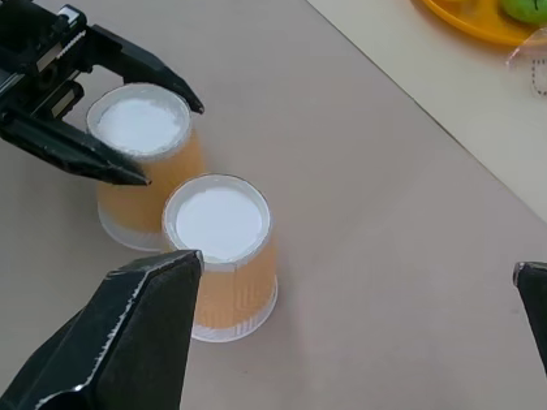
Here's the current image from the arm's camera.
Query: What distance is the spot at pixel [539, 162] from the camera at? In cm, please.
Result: 42.0 centimetres or so.
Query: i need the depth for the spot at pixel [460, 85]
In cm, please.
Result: Somewhere near 46.5 centimetres.
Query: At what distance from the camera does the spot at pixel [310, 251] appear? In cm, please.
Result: Roughly 35.1 centimetres from the viewpoint.
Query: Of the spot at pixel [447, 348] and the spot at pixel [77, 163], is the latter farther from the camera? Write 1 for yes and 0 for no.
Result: 0
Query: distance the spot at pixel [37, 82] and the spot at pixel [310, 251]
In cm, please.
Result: Roughly 18.8 centimetres.
